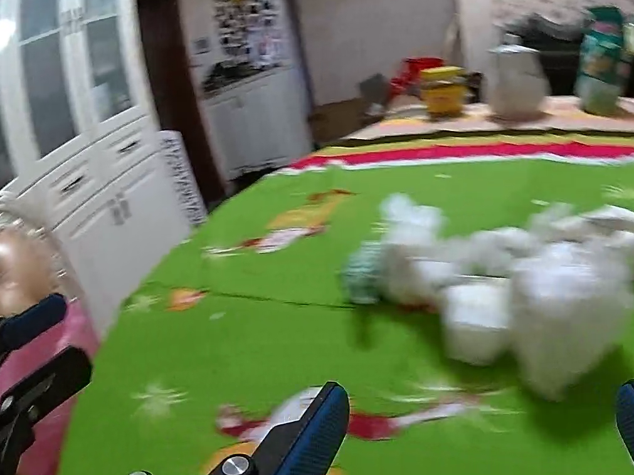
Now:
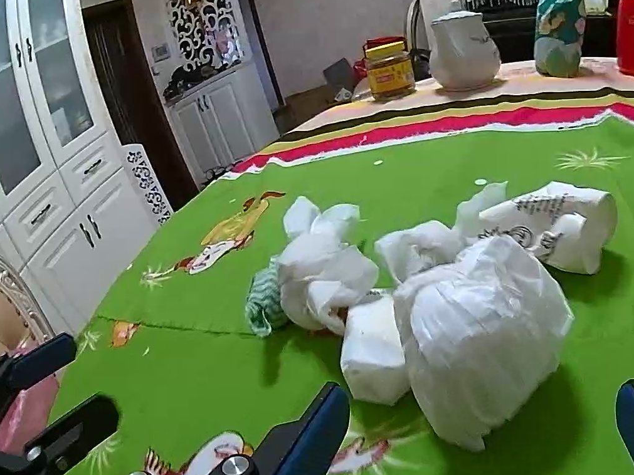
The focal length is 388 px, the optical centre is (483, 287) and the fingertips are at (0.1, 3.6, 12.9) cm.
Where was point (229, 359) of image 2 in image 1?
[316, 326]
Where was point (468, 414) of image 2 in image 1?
[558, 372]
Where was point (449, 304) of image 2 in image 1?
[558, 281]
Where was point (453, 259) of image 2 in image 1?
[543, 255]
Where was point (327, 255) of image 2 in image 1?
[425, 243]
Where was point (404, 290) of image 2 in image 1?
[519, 269]
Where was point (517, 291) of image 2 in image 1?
[602, 278]
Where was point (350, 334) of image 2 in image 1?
[457, 306]
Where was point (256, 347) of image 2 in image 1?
[346, 317]
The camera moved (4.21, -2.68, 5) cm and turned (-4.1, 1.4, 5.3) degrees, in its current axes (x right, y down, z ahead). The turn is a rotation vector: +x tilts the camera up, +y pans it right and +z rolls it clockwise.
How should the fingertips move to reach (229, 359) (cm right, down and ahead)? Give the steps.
Match in image 1: (316, 326)
Lens distortion: too large to triangulate
Depth by eye ≈ 21.8 cm
Right of the camera ≈ -17.2 cm
Down from the camera ≈ 4.9 cm
Offset = (right, down, depth) - fingertips = (-17.2, 4.9, 21.8) - (0.1, 3.6, 12.9) = (-17.3, 1.3, 8.9) cm
Would the fingertips close on that exact spot? no
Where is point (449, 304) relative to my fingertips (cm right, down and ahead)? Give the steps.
Match in image 1: (558, 281)
Lens distortion: small
Without the rotation = (558, 281) rotated by (4.1, -1.4, -5.3) degrees = (546, 247)
Disparity in x = 546 - 449 = 97 px
Pixels from centre = 546 - 483 = 63 px
Depth = (focal length · move right - pixels from centre · move ahead) / disparity = (388 · 4.21 - 63 · 5) / 97 = (1633.48 - 315) / 97 = 1318.48 / 97 = 13.6 cm
Right of the camera = (x - centre x) · depth / focal length = (449 - 483) · 13.6 / 388 = -1.2 cm
Down from the camera = (y - centre y) · depth / focal length = (304 - 287) · 13.6 / 388 = 0.6 cm
Offset = (right, down, depth) - fingertips = (-1.2, 0.6, 13.6) - (0.1, 3.6, 12.9) = (-1.3, -3.0, 0.7) cm
Would the fingertips close on that exact spot? no
